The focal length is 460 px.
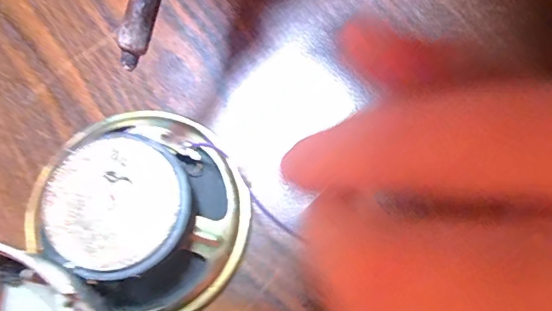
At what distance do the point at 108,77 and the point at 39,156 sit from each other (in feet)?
0.124

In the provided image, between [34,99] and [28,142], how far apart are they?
0.017m

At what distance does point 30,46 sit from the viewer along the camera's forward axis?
0.611ft

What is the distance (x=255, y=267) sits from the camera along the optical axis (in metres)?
0.154

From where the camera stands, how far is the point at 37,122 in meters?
0.177

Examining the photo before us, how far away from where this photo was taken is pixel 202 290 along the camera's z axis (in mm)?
149

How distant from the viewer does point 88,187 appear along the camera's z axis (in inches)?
5.58

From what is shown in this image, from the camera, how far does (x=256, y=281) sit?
0.152m

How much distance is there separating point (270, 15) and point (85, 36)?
7.3 centimetres

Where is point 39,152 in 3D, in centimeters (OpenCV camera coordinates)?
(-8.5, -0.1, 17.3)

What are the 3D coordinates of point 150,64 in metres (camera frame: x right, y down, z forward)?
(-0.048, -0.035, 0.182)

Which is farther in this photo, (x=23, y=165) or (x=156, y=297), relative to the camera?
(x=23, y=165)

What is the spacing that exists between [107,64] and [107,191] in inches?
2.48

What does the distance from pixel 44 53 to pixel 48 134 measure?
0.034m

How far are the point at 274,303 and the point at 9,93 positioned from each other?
12.6 centimetres

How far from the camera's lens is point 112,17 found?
19.0 centimetres

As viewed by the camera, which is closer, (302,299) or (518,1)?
(302,299)

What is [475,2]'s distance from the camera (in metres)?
0.178

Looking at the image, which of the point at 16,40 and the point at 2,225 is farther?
the point at 16,40

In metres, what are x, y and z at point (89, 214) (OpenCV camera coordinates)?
(-0.054, 0.017, 0.139)

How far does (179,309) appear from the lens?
0.486ft
